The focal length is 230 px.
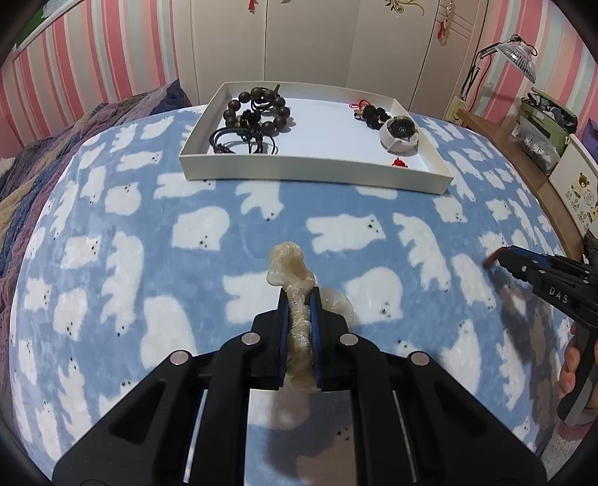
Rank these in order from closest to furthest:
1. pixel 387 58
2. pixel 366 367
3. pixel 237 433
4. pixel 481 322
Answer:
1. pixel 237 433
2. pixel 366 367
3. pixel 481 322
4. pixel 387 58

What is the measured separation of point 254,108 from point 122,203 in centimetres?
24.8

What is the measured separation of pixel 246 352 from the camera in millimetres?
70

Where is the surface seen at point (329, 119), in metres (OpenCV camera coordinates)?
(0.050, -0.197, 0.344)

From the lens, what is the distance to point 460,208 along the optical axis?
26.7 centimetres

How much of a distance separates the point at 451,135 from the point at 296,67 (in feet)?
2.645

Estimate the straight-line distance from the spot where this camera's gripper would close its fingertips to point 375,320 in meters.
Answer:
0.083

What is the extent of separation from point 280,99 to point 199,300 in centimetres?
29.0

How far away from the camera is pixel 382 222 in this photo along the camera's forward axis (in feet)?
0.768

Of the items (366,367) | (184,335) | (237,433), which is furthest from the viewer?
(184,335)

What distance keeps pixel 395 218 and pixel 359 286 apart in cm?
9.7

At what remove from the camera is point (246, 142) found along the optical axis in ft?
0.943

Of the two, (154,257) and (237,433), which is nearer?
(237,433)

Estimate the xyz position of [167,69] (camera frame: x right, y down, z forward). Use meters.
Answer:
(-0.923, -1.189, 1.093)

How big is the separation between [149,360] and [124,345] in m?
0.028

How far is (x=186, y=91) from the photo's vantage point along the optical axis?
2.752ft

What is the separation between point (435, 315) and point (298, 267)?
150 millimetres

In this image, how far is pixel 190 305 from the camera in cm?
16.6

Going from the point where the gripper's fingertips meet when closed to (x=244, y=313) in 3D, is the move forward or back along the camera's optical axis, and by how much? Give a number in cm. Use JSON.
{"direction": "forward", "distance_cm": 3.9}

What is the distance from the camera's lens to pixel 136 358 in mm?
133

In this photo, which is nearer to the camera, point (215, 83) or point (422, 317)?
point (422, 317)

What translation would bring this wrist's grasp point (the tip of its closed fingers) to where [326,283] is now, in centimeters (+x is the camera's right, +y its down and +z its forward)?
(2.3, 0.3, 5.9)

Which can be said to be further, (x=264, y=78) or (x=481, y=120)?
(x=264, y=78)

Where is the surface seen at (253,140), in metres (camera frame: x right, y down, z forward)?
(-0.061, -0.133, 0.290)

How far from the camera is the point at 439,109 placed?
108.0 cm

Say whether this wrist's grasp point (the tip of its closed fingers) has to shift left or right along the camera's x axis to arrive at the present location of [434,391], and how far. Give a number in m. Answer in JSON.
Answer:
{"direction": "right", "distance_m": 0.040}

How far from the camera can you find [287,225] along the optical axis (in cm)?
22.0
